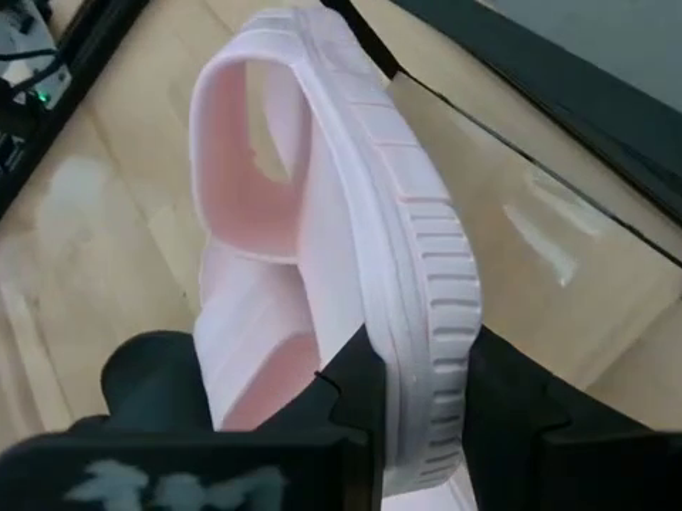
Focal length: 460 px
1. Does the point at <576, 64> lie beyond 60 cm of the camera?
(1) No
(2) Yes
1
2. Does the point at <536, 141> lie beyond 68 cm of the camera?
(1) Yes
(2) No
2
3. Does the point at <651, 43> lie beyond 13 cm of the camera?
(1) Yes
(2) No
1
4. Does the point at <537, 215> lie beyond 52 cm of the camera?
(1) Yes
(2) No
2
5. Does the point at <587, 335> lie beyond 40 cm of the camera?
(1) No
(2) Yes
1
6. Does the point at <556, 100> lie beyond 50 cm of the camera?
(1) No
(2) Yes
1
